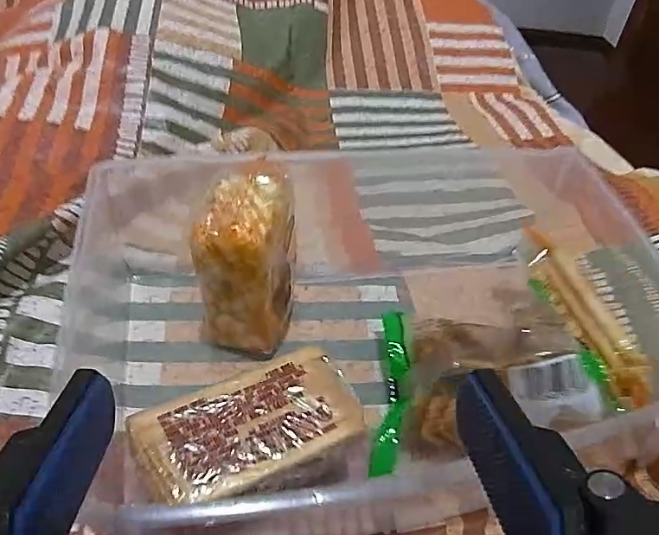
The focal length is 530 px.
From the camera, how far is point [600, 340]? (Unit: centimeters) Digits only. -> 20
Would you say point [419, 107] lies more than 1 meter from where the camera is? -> no
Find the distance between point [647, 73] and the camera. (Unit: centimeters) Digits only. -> 183
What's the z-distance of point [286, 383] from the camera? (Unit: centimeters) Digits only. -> 17
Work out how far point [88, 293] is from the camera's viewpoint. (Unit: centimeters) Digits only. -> 18
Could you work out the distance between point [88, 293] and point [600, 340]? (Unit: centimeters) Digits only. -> 20
